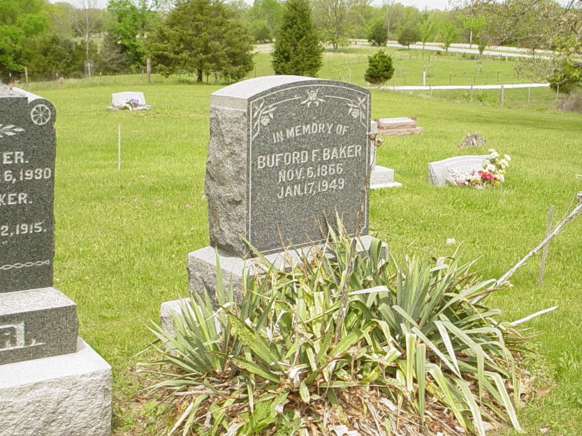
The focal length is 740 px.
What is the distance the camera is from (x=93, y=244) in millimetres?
9066

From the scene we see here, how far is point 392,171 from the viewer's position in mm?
12727

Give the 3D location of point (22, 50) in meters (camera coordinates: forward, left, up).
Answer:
(78.53, 28.47, 17.75)

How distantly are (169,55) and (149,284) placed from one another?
33.0m

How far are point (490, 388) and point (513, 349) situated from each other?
2.78 feet

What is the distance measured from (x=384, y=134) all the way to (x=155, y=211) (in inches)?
368

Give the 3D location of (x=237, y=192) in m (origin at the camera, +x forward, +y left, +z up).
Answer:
(6.10, 0.44, 0.21)

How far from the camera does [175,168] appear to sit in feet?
46.4

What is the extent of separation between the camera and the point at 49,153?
4.71 metres

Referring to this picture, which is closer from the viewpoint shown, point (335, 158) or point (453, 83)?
point (335, 158)

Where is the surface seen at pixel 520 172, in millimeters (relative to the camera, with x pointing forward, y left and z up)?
(14118, -4350, 863)

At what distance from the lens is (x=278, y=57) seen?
3934 cm

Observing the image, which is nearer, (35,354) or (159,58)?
(35,354)

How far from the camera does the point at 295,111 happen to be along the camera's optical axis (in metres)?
6.27

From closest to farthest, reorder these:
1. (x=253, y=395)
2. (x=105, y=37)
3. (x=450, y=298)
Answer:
(x=253, y=395) < (x=450, y=298) < (x=105, y=37)

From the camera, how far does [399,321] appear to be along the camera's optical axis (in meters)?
5.11

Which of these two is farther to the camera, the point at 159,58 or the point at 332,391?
the point at 159,58

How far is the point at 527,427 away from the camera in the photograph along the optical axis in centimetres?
477

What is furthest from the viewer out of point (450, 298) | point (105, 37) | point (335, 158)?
point (105, 37)

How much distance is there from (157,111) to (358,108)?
56.1 ft

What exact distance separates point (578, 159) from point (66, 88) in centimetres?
2564

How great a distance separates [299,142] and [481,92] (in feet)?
120

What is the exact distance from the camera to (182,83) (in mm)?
38480
